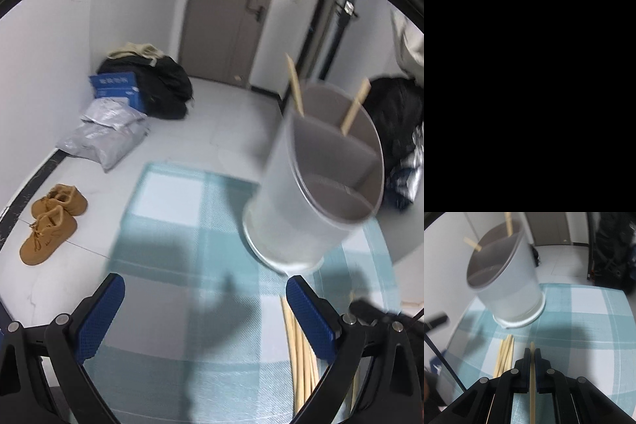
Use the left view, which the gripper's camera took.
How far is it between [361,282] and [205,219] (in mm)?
245

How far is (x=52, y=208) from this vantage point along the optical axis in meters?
0.549

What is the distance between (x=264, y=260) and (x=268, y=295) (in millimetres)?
37

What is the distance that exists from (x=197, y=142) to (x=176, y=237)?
0.960 m

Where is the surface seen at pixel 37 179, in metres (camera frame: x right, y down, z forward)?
(-0.796, -0.161, 0.656)

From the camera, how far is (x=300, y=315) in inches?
3.30

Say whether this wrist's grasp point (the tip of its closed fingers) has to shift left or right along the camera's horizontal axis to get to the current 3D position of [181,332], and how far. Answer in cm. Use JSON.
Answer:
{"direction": "left", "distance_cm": 2.0}

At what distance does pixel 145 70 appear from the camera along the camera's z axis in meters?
0.826

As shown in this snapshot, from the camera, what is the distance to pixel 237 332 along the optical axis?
0.531ft

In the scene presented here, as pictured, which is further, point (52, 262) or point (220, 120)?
point (220, 120)

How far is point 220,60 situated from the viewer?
1791mm

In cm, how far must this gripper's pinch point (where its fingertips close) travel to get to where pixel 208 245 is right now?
8.6

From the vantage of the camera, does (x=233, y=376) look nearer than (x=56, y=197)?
Yes

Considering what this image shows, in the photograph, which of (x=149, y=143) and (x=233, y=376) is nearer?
(x=233, y=376)

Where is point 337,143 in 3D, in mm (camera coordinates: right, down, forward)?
(113, -63, 149)

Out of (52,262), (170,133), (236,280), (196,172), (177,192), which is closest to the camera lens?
(236,280)

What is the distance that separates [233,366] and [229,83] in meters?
2.500

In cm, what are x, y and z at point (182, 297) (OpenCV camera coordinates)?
(-2.7, 8.0, 17.3)

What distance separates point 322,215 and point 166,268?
0.482 feet

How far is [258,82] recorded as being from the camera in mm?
1932

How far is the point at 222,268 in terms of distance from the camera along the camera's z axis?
0.201 m

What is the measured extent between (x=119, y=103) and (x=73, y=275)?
34.44 inches

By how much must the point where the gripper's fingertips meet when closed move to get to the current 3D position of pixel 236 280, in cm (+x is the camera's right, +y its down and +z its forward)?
(3.1, 2.8, 6.7)

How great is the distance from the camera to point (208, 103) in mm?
1488

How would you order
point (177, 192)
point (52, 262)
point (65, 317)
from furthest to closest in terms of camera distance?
point (52, 262) → point (177, 192) → point (65, 317)

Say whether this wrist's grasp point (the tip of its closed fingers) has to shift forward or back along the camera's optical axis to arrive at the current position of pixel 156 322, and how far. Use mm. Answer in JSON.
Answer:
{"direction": "forward", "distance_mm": 24}

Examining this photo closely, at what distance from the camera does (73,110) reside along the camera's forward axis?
75.7 centimetres
